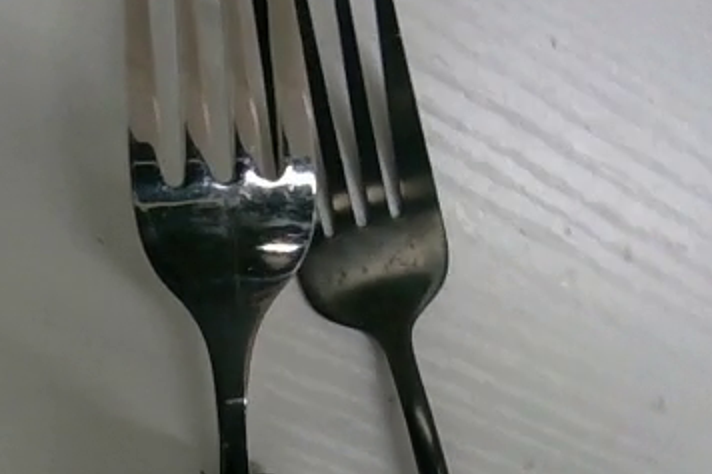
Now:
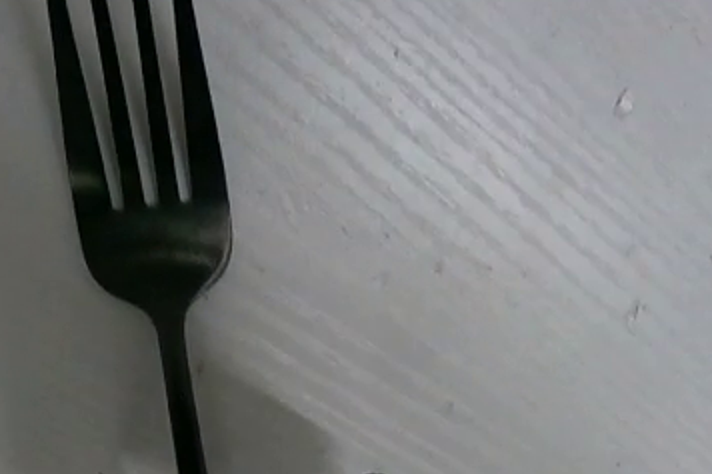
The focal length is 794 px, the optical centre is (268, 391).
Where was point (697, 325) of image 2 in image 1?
out of view
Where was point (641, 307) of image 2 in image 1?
out of view
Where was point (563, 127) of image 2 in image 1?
out of view
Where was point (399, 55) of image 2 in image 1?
[557, 44]
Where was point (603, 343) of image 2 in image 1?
out of view
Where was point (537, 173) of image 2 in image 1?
out of view
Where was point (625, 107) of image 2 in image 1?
out of view
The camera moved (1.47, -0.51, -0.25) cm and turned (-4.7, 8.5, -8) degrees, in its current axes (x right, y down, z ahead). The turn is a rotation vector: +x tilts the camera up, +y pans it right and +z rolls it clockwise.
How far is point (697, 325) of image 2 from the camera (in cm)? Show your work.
In image 1: out of view, so can't triangulate
Depth ≈ 16.3 cm
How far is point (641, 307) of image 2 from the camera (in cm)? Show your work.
In image 1: out of view, so can't triangulate
Depth ≈ 16.0 cm
